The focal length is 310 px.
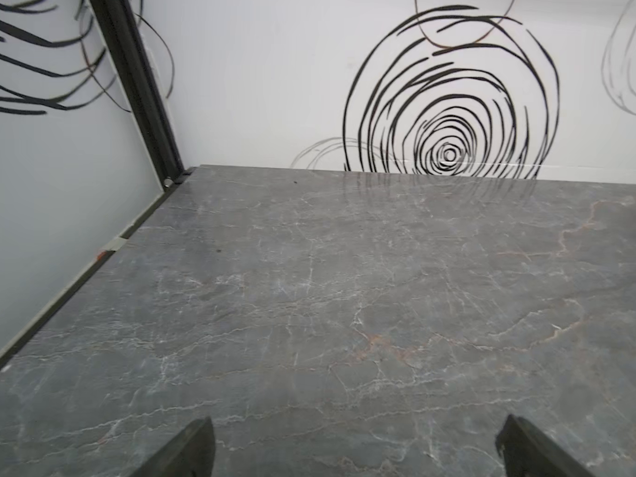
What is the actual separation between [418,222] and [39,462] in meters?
0.35

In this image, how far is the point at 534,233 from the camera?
12.83 inches

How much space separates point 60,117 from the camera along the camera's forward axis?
376mm

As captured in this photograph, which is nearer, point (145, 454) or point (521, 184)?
point (145, 454)

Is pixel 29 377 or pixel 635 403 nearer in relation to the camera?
pixel 635 403

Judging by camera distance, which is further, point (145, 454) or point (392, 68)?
point (392, 68)

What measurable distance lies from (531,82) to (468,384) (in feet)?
1.32

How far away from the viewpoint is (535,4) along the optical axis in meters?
0.36

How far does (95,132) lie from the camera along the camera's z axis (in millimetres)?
419

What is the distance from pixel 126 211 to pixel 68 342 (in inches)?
9.46

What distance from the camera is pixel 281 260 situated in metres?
0.32

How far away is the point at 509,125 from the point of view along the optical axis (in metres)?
0.43

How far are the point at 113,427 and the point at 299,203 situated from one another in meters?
0.27

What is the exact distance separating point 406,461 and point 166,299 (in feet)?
0.74

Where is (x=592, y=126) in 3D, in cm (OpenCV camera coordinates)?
(40.1, -15.3, 41.3)

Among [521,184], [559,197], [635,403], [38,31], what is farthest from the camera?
[521,184]

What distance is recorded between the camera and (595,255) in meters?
0.29

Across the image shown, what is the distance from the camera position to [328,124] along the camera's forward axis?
1.546ft

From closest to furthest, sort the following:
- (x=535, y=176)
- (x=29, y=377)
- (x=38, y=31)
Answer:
(x=29, y=377)
(x=38, y=31)
(x=535, y=176)

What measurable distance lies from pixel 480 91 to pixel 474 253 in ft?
0.79

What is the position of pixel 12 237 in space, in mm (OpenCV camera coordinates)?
(-280, 0, 328)

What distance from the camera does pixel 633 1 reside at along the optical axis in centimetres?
33.9

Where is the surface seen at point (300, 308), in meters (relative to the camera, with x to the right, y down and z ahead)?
(-0.013, 0.057, 0.265)
